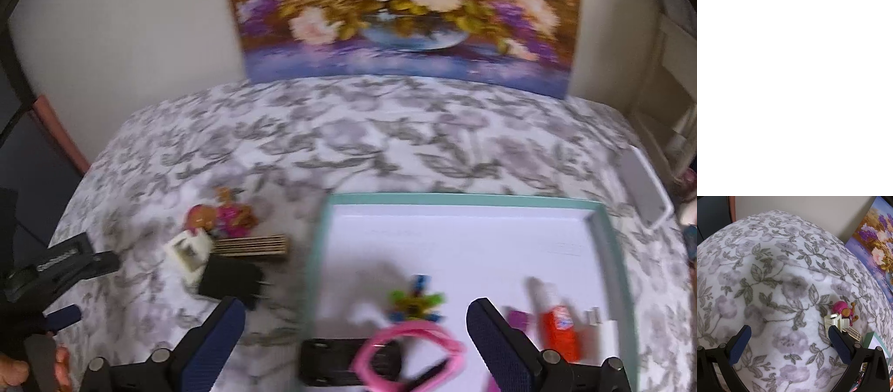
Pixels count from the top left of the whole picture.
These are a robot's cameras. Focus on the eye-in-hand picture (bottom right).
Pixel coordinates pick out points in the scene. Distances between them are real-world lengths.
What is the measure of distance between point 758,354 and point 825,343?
143 millimetres

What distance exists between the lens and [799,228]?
0.328 metres

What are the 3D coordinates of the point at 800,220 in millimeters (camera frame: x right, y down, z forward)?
(34, -384, 373)

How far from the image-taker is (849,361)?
0.051 m

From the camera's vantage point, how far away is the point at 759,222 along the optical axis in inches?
12.19

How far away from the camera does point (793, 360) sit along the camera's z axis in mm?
150

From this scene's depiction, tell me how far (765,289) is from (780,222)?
357 mm

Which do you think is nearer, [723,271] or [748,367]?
[748,367]

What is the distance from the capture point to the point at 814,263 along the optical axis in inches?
10.00

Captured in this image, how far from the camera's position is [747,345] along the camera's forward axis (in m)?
0.142

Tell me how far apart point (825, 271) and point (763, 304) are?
0.622ft

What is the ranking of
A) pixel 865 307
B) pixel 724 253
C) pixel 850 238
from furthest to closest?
pixel 850 238 → pixel 865 307 → pixel 724 253

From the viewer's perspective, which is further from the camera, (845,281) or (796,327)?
(845,281)

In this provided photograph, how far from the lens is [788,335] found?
168 mm

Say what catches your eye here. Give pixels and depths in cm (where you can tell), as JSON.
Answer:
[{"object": "cream hair clip", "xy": [835, 324]}, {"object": "patterned comb", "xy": [852, 333], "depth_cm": 18.2}, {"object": "pink figurine", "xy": [844, 309], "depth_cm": 17.6}]

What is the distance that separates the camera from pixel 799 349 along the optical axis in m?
0.161

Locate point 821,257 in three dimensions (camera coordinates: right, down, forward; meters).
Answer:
(0.085, -0.116, 0.273)

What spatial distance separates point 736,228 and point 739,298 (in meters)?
0.355
